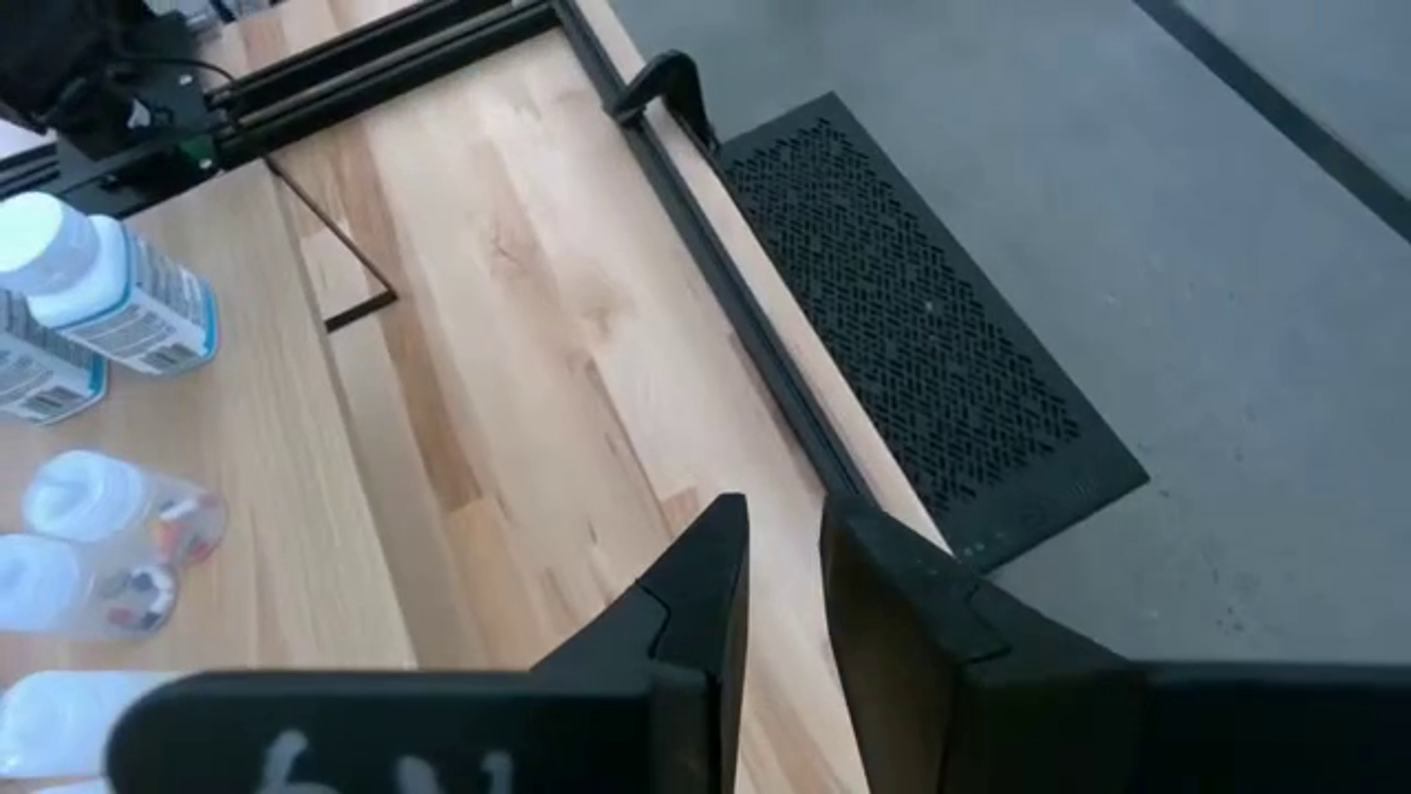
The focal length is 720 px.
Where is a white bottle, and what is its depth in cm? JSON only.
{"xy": [111, 294], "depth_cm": 28.8}
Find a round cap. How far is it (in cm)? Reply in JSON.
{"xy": [47, 230], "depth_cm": 27.4}
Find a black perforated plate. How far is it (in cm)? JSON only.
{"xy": [1017, 462], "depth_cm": 69.7}
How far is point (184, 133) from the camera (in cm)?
54.9
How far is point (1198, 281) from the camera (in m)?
1.360
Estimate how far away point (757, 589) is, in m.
0.418
